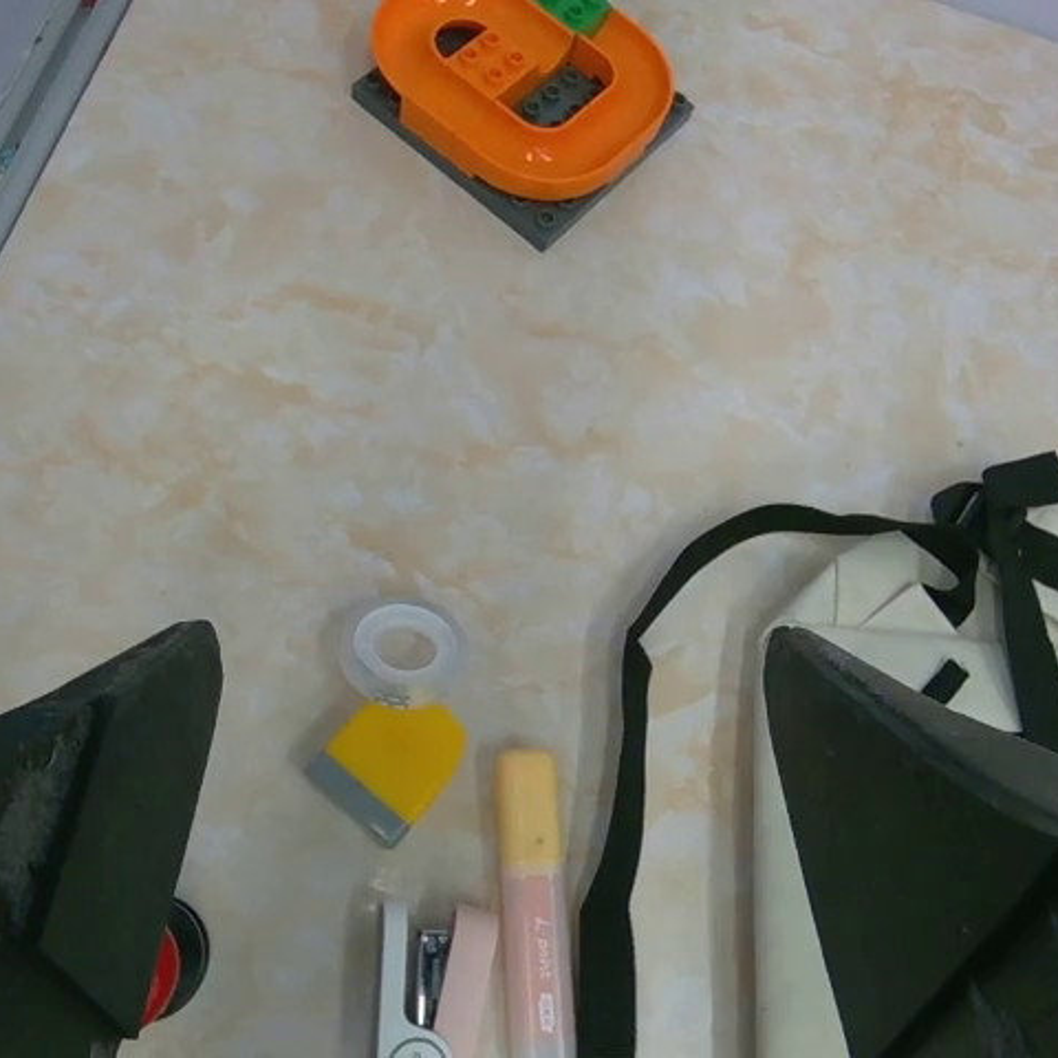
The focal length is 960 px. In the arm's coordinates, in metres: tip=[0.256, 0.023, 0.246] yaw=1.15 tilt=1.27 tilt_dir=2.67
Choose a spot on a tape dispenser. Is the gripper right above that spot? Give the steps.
Tape dispenser: at (400, 717)
Spot straight below the gripper: (390, 806)
Offset right in the image ≈ 0.003 m
Offset up in the image ≈ 0.032 m
Image right, in the arm's axes = (cos(yaw), sin(yaw)) = (cos(1.15), sin(1.15)) = (0.408, 0.913)
Image up, in the arm's axes = (-sin(yaw), cos(yaw)) = (-0.913, 0.408)
Move = offset right * image right + offset up * image up = 0.003 * (0.408, 0.913) + 0.032 * (-0.913, 0.408) = (-0.028, 0.016) m
New position = tip + move = (0.256, 0.023) + (-0.028, 0.016) = (0.228, 0.039) m
Length of the move = sqrt((-0.028)^2 + 0.016^2) = 0.032 m
Lined up (within 0.02 m)? 0.032 >= 0.02, so no
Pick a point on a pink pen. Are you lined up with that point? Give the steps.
Pink pen: at (532, 893)
Spot straight below the gripper: (390, 806)
Offset right in the image ≈ 0.053 m
Offset up in the image ≈ -0.029 m
Image right, in the arm's axes = (cos(yaw), sin(yaw)) = (cos(1.15), sin(1.15)) = (0.408, 0.913)
Image up, in the arm's axes = (-sin(yaw), cos(yaw)) = (-0.913, 0.408)
Move = offset right * image right + offset up * image up = 0.053 * (0.408, 0.913) + (-0.029) * (-0.913, 0.408) = (0.048, 0.037) m
New position = tip + move = (0.256, 0.023) + (0.048, 0.037) = (0.304, 0.060) m
Length of the move = sqrt(0.048^2 + 0.037^2) = 0.061 m
Lined up (within 0.02 m)? 0.061 >= 0.02, so no
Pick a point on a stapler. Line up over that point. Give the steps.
Stapler: at (426, 981)
Spot straight below the gripper: (390, 806)
Offset right in the image ≈ 0.015 m
Offset up in the image ≈ -0.058 m
Image right, in the arm's axes = (cos(yaw), sin(yaw)) = (cos(1.15), sin(1.15)) = (0.408, 0.913)
Image up, in the arm's axes = (-sin(yaw), cos(yaw)) = (-0.913, 0.408)
Move = offset right * image right + offset up * image up = 0.015 * (0.408, 0.913) + (-0.058) * (-0.913, 0.408) = (0.059, -0.010) m
New position = tip + move = (0.256, 0.023) + (0.059, -0.010) = (0.315, 0.013) m
Length of the move = sqrt(0.059^2 + (-0.010)^2) = 0.060 m
Lined up to begin with (within 0.02 m)? 0.060 >= 0.02, so no
